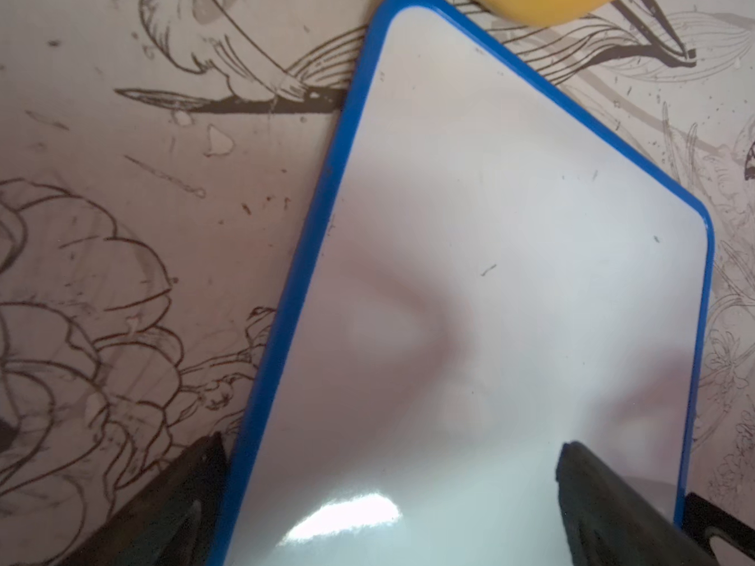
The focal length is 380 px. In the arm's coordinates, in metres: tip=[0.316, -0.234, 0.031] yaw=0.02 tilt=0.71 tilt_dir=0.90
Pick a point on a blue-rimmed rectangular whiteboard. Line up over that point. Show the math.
Blue-rimmed rectangular whiteboard: pixel (491, 315)
Going straight down, the gripper lands at: (361, 432)
Error right in the picture ≈ 0.050 m
Error up in the picture ≈ 0.030 m
Picture right, in the arm's axes = (cos(yaw), sin(yaw)) = (cos(0.02), sin(0.02)) = (1.000, 0.020)
Picture up, in the arm's axes = (-sin(yaw), cos(yaw)) = (-0.020, 1.000)
Move = error right × picture right + error up × picture up = 0.050 × (1.000, 0.020) + 0.030 × (-0.020, 1.000) = (0.049, 0.031) m
New position = tip + move = (0.316, -0.234) + (0.049, 0.031) = (0.365, -0.203) m
Distance to move = √(0.049² + 0.031²) = 0.058 m
Lined up before the move (within 0.02 m)? 0.058 ≥ 0.02, so no
